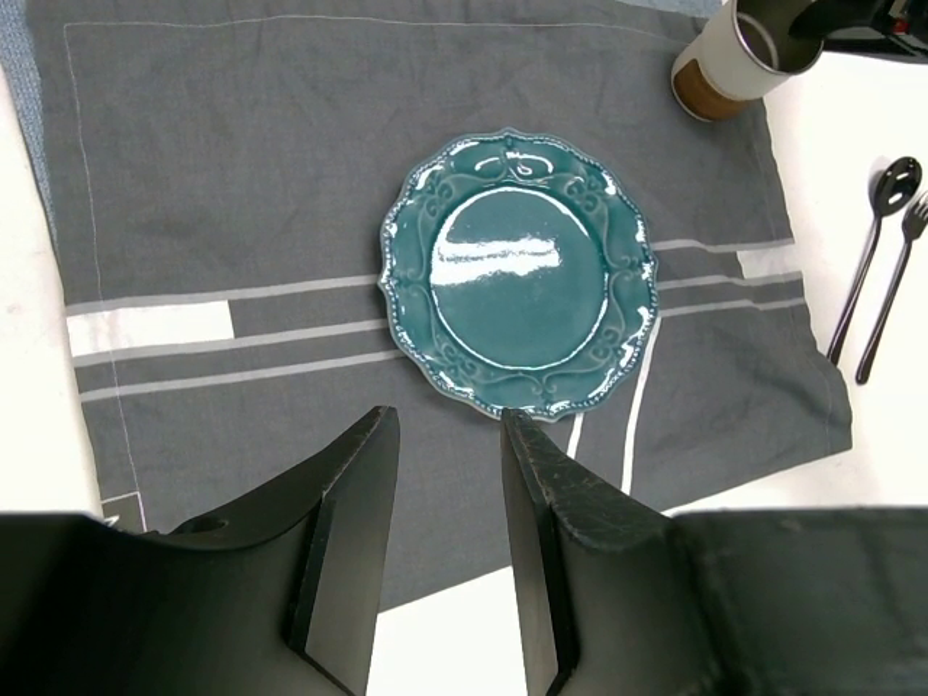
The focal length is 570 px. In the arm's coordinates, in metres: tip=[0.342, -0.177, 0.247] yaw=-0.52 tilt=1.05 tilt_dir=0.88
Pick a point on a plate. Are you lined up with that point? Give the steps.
Plate: pixel (519, 264)
Going straight down, the gripper lands at: (363, 428)
Gap right in the image ≈ 0.107 m
Gap up in the image ≈ 0.114 m
Image right, in the arm's axes = (cos(yaw), sin(yaw)) = (cos(-0.52), sin(-0.52)) = (0.868, -0.497)
Image up, in the arm's axes = (-sin(yaw), cos(yaw)) = (0.497, 0.868)
Move = gap right * image right + gap up * image up = 0.107 * (0.868, -0.497) + 0.114 * (0.497, 0.868) = (0.150, 0.046) m
Target = tip + move = (0.342, -0.177) + (0.150, 0.046) = (0.492, -0.131) m
Distance to move = sqrt(0.150^2 + 0.046^2) = 0.157 m
Lined up (within 0.02 m)? 0.157 >= 0.02, so no
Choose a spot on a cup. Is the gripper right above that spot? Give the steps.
Cup: pixel (746, 54)
Going straight down, the gripper lands at: (363, 428)
Gap right in the image ≈ 0.251 m
Gap up in the image ≈ 0.256 m
Image right, in the arm's axes = (cos(yaw), sin(yaw)) = (cos(-0.52), sin(-0.52)) = (0.868, -0.497)
Image up, in the arm's axes = (-sin(yaw), cos(yaw)) = (0.497, 0.868)
Move = gap right * image right + gap up * image up = 0.251 * (0.868, -0.497) + 0.256 * (0.497, 0.868) = (0.345, 0.097) m
Target = tip + move = (0.342, -0.177) + (0.345, 0.097) = (0.687, -0.080) m
Distance to move = sqrt(0.345^2 + 0.097^2) = 0.358 m
Lined up (within 0.02 m)? 0.358 >= 0.02, so no
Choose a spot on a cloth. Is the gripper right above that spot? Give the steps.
Cloth: pixel (234, 141)
Going straight down, the gripper lands at: (363, 428)
Gap right in the image ≈ -0.085 m
Gap up in the image ≈ 0.181 m
Image right, in the arm's axes = (cos(yaw), sin(yaw)) = (cos(-0.52), sin(-0.52)) = (0.868, -0.497)
Image up, in the arm's axes = (-sin(yaw), cos(yaw)) = (0.497, 0.868)
Move = gap right * image right + gap up * image up = -0.085 * (0.868, -0.497) + 0.181 * (0.497, 0.868) = (0.016, 0.199) m
Target = tip + move = (0.342, -0.177) + (0.016, 0.199) = (0.358, 0.022) m
Distance to move = sqrt(0.016^2 + 0.199^2) = 0.200 m
Lined up (within 0.02 m)? 0.200 >= 0.02, so no
